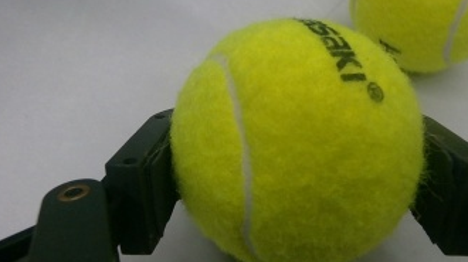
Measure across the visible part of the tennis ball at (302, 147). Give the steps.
Actual size ~ 5.0 cm
Opposite edges: (172, 147), (421, 147)
Size in pixels = 421 - 172 = 249 px
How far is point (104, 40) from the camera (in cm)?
16.5
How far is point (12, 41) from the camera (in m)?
0.16
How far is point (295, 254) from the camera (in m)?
0.06
